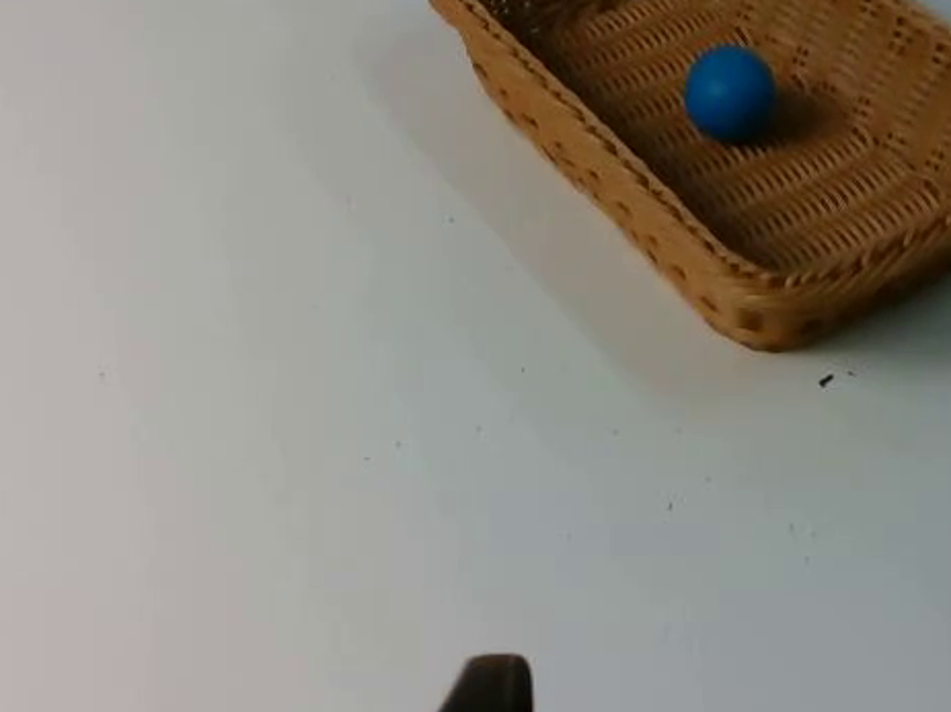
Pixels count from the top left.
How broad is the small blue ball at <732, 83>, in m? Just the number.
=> 0.042
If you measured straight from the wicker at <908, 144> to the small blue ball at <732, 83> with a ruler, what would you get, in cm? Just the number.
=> 9.4
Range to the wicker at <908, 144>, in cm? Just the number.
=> 61.5
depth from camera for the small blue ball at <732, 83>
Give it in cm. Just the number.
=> 59.4
